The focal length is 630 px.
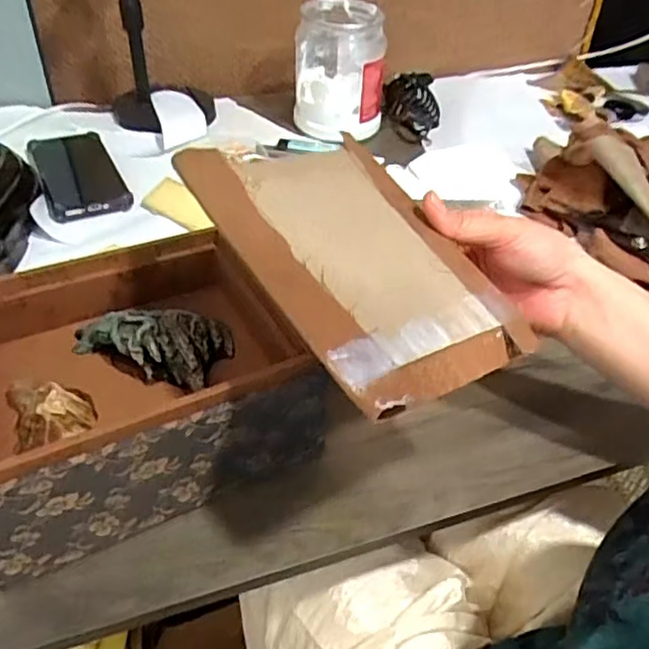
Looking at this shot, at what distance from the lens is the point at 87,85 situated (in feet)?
3.043

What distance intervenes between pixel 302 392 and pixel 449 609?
21.7cm

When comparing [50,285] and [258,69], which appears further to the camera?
[258,69]

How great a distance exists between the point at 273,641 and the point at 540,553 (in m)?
0.233

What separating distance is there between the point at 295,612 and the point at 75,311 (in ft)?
0.932

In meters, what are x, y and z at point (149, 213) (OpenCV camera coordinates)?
(-0.179, -0.114, 0.669)

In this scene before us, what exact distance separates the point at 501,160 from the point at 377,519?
0.526 meters

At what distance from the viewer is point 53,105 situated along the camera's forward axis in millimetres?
862

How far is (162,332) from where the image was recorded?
435 millimetres

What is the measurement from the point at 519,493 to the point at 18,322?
0.373m

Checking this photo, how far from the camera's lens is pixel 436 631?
450mm

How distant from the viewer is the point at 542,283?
15.70 inches

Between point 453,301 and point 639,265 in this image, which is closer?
point 453,301

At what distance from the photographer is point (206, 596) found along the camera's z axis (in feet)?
1.237

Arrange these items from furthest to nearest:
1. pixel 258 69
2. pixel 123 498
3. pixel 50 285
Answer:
pixel 258 69 → pixel 50 285 → pixel 123 498

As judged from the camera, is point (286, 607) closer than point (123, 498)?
No

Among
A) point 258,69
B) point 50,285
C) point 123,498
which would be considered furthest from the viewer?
point 258,69

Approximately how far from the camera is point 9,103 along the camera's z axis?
0.859 m

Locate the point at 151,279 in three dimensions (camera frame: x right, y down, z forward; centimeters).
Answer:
(-12.9, -3.3, 48.4)

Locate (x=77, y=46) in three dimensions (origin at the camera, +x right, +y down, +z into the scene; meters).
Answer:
(-0.333, -0.377, 0.897)

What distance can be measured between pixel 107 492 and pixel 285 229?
181 mm

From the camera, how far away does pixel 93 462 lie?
13.64 inches

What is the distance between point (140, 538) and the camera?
0.401 meters
